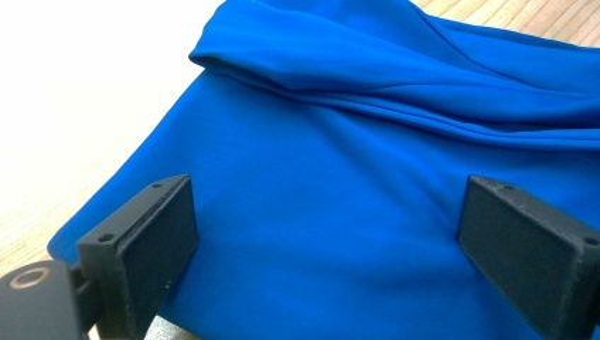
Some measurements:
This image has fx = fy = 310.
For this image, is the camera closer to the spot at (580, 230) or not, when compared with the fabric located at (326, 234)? Yes
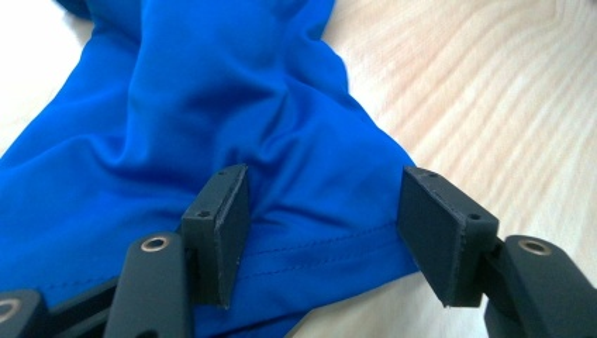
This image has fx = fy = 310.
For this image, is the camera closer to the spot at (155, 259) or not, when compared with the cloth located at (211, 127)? Yes
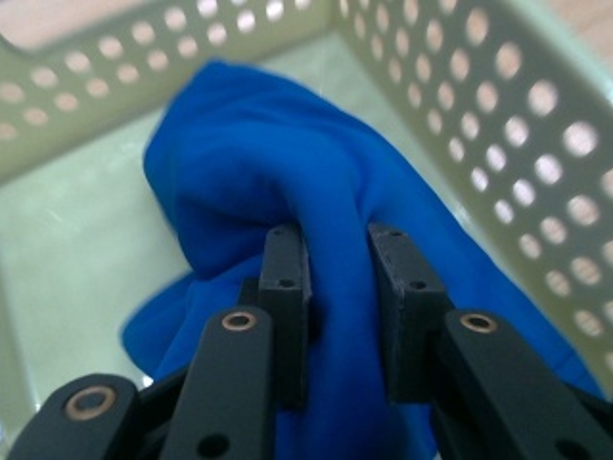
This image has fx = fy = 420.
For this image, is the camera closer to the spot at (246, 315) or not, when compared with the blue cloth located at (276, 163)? Yes
